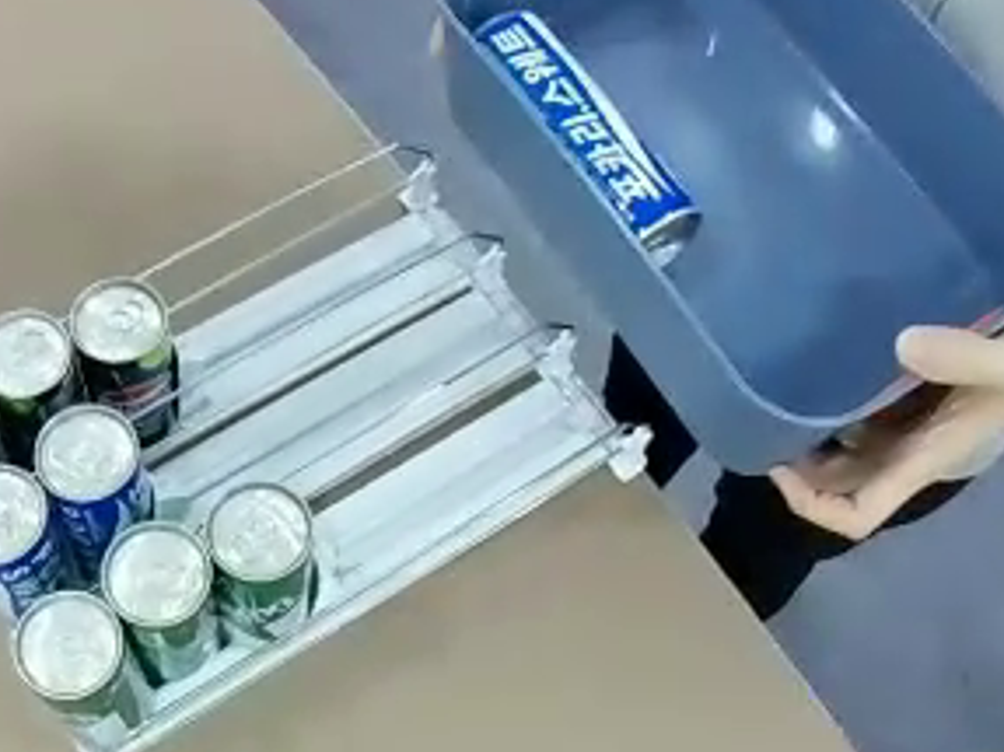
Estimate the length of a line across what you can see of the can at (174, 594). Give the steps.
Actual size ~ 4.7 cm
Edges: (123, 621), (213, 574)
Size in the image = sqrt((213 - 123)**2 + (621 - 574)**2) = 102 px
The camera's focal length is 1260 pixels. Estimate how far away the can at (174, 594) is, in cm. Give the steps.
Distance = focal length * actual size / size in the image = 1260 * 4.7 / 102 = 58.1 cm
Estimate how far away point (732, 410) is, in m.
0.502
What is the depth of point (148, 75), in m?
0.869
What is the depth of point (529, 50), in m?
0.583
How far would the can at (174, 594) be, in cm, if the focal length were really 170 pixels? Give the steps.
Distance = focal length * actual size / size in the image = 170 * 4.7 / 102 = 7.8 cm
